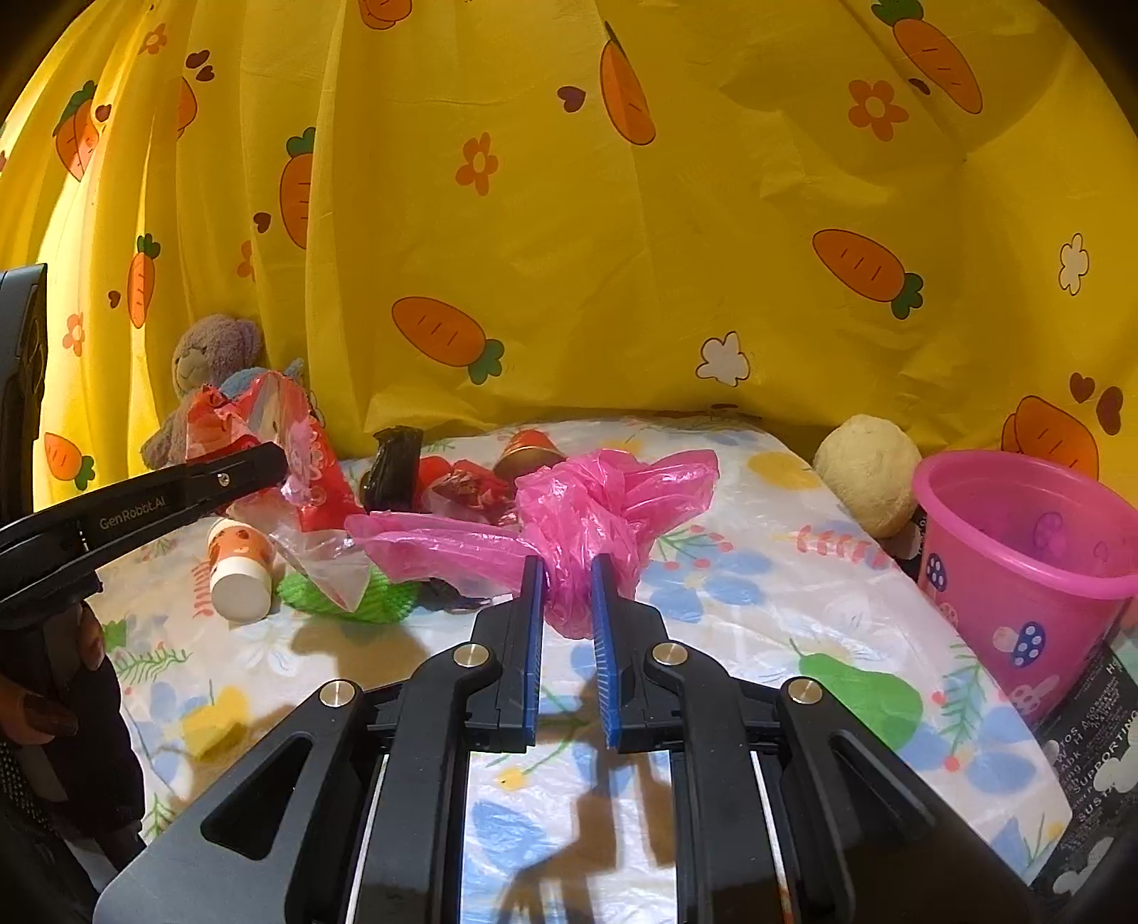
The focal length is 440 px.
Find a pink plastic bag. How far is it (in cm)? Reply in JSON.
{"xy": [582, 508], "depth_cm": 14.3}
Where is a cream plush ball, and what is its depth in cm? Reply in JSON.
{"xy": [867, 460], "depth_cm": 38.3}
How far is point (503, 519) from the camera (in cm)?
33.4
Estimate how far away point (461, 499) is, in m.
0.32
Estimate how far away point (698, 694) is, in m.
0.07
